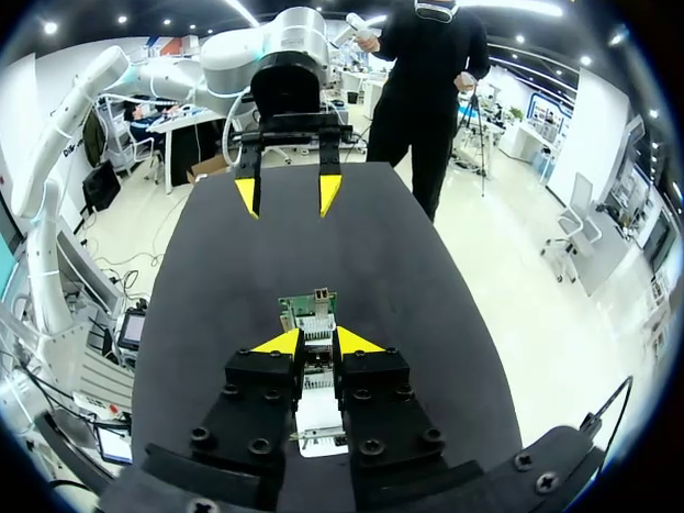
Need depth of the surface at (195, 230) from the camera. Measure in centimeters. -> 50.4 centimeters
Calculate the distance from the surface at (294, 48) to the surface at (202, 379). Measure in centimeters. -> 46.6 centimeters
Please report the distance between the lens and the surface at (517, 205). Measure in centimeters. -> 213.7 centimeters
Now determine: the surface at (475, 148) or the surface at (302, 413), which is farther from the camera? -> the surface at (475, 148)
